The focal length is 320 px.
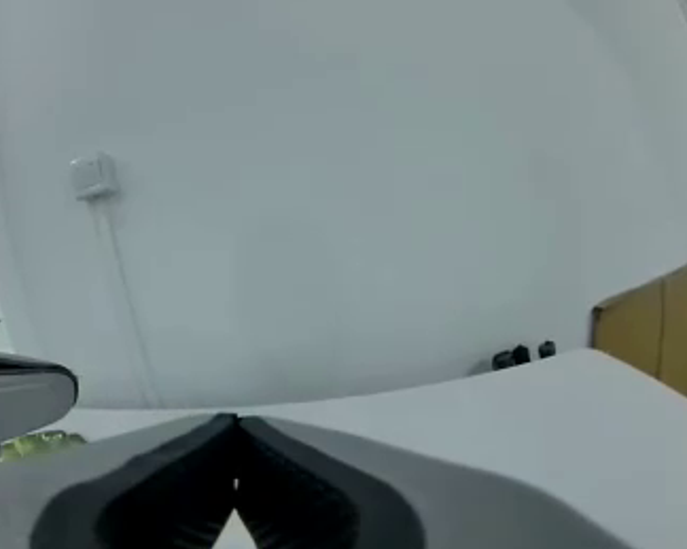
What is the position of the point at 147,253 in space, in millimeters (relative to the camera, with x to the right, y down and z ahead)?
(-390, -42, 561)

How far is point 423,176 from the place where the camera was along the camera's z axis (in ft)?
2.055

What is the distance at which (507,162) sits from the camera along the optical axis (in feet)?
2.142

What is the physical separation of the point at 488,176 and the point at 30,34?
1.097 meters

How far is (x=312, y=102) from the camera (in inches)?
22.33

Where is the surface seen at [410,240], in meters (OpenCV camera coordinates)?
(0.130, -0.064, 0.642)

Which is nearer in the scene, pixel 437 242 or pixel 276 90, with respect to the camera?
pixel 276 90

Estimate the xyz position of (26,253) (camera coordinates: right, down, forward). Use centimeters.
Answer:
(-71.5, -4.4, 49.7)

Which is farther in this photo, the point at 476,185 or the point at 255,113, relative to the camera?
the point at 476,185

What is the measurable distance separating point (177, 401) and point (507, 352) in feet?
2.398

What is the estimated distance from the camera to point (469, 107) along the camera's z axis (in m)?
0.621

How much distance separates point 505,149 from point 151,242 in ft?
2.461

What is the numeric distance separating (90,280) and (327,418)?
1.850 ft

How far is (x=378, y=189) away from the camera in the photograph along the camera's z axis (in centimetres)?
61.6

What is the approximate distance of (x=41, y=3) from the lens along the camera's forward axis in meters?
0.388

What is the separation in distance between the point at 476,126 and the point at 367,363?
522 millimetres

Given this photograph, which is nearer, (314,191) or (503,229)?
(314,191)

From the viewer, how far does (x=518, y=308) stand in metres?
0.709

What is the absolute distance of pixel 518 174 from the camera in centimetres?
66.1

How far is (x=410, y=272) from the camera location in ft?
2.142

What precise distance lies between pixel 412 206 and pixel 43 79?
86.5 centimetres
